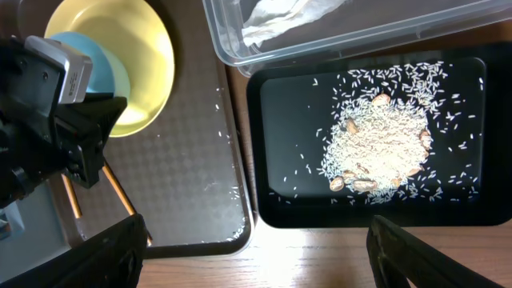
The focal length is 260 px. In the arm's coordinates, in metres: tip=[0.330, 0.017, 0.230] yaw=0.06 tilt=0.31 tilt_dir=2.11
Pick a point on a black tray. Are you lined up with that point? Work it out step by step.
Black tray: at (286, 121)
Where the gripper would land: (283, 142)
Gap right in the image ≈ 0.005 m
Gap up in the image ≈ 0.027 m
Image right, in the arm's axes = (cos(yaw), sin(yaw)) = (cos(0.06), sin(0.06)) = (0.998, 0.060)
Image up, in the arm's axes = (-sin(yaw), cos(yaw)) = (-0.060, 0.998)
Move = gap right * image right + gap up * image up = 0.005 * (0.998, 0.060) + 0.027 * (-0.060, 0.998) = (0.003, 0.027) m
Goal = tip + move = (0.330, 0.017) + (0.003, 0.027) = (0.333, 0.044) m
Distance to move = sqrt(0.003^2 + 0.027^2) = 0.027 m
Lined up (within 0.02 m)? 0.027 >= 0.02, so no
